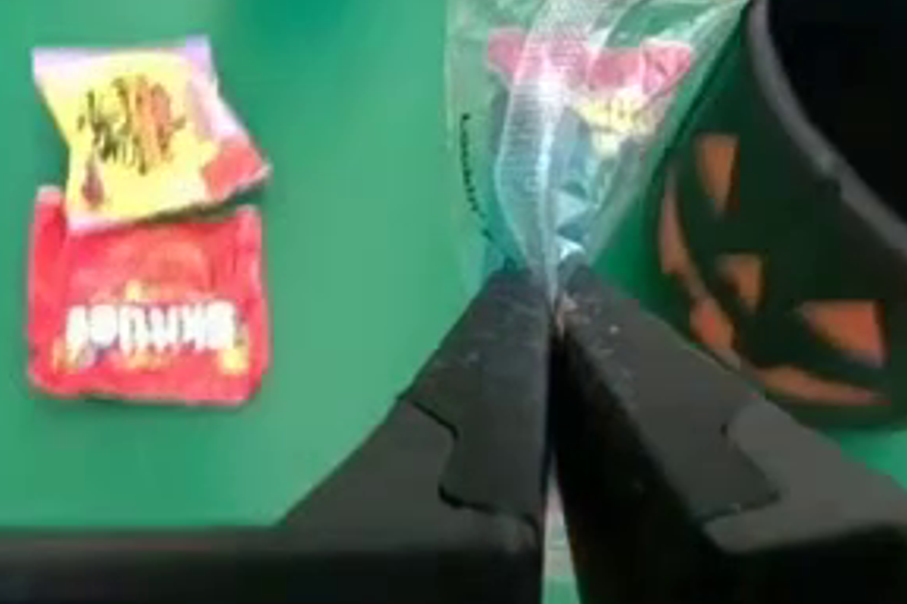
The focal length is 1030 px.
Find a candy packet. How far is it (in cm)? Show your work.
Location: (162, 149)
Opposite edges: (67, 140), (227, 107)
Span in the image = sqrt((227 - 67)**2 + (140 - 107)**2) = 163 px
Actual span ~ 6.1 cm
Distance from the camera = focal length * actual span / span in the image = 1030 * 6.1 / 163 = 38.5 cm
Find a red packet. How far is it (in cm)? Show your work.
Location: (146, 313)
Opposite edges: (30, 290), (266, 308)
Span in the image = sqrt((266 - 30)**2 + (308 - 290)**2) = 237 px
Actual span ~ 7.9 cm
Distance from the camera = focal length * actual span / span in the image = 1030 * 7.9 / 237 = 34.3 cm
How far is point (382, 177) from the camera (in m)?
0.42
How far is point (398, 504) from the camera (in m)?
0.06
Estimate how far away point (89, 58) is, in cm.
37.9
